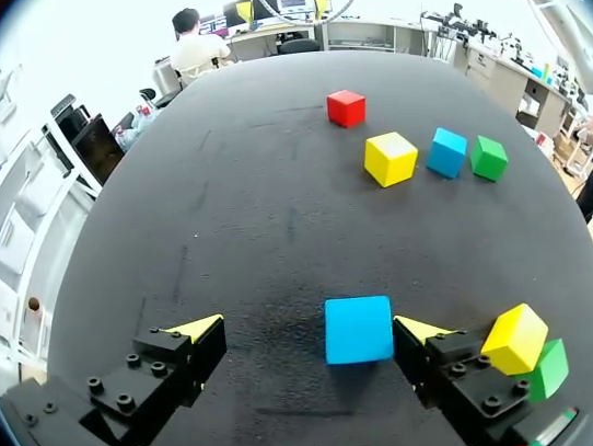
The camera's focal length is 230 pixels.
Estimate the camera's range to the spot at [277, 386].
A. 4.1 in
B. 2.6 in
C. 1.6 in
A

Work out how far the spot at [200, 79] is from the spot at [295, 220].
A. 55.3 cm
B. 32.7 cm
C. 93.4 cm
A

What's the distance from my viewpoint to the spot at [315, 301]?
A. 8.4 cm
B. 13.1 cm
B

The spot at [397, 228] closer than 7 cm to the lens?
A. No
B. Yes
A

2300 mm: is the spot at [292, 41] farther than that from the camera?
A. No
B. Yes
A

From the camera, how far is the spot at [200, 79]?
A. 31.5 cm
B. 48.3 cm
B

